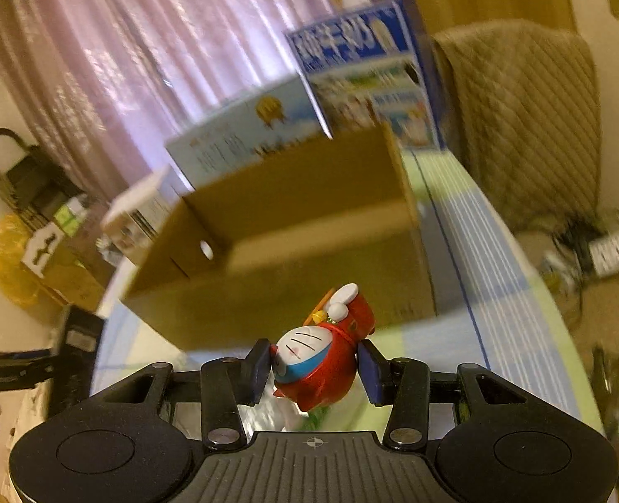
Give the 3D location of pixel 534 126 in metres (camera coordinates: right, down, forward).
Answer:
(0.484, -0.281, 0.503)

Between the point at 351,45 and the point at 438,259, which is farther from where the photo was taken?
the point at 351,45

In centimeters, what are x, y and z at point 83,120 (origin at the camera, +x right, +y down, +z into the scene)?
(-128.0, -76.7, 130.2)

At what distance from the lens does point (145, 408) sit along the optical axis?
0.060m

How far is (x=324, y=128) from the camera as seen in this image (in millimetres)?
549

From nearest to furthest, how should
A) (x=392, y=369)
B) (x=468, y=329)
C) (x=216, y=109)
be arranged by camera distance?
(x=392, y=369) → (x=468, y=329) → (x=216, y=109)

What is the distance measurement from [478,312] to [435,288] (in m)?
0.058

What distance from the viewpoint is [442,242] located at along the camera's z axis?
35.6cm

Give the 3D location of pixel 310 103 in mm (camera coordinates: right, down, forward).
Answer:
(1, -254, 492)

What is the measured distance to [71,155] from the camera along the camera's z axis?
57.10 inches

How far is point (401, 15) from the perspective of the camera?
1.109ft

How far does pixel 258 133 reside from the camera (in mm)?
516

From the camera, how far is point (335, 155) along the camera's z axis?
15.62 inches

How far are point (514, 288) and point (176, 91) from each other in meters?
1.548

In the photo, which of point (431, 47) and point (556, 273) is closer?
point (431, 47)

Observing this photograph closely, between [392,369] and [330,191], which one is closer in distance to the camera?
[392,369]

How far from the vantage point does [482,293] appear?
0.939 ft

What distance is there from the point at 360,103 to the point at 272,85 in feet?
0.506

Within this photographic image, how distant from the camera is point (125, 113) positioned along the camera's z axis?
4.318 ft

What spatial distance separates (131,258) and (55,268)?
0.764 meters

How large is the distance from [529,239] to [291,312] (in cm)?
68.7

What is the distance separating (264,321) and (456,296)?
202 mm

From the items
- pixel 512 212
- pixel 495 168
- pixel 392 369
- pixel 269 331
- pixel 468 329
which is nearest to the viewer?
pixel 392 369
